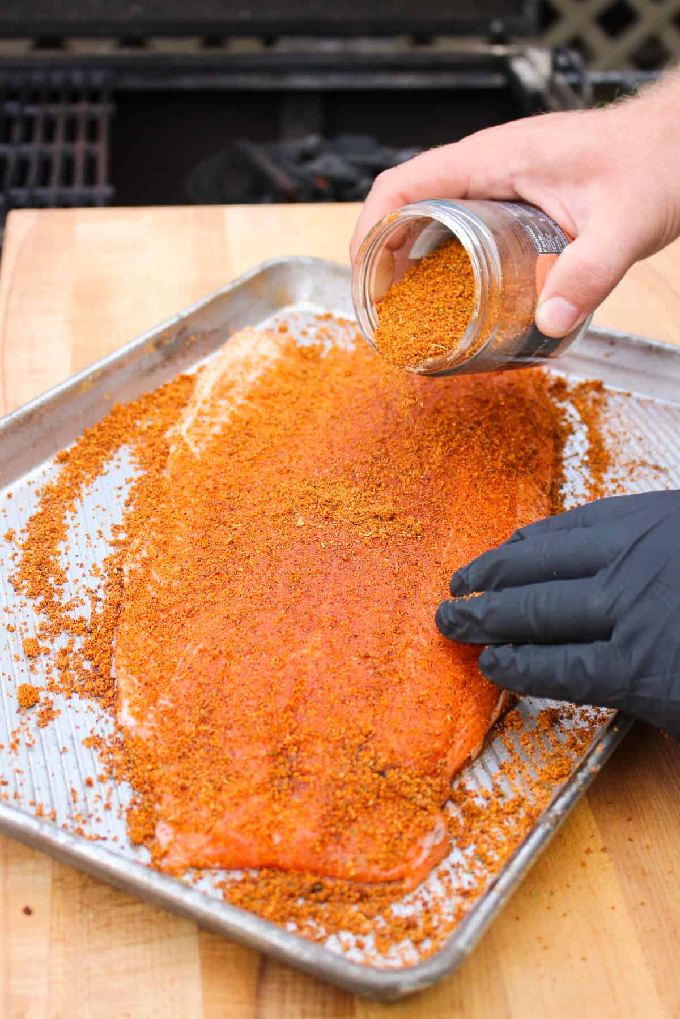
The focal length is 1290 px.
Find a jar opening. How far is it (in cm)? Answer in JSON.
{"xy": [406, 253], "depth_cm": 58.7}
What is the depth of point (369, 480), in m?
0.582
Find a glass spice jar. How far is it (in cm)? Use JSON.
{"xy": [494, 269], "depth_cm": 52.9}
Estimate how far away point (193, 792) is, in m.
0.485
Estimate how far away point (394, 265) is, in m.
0.589
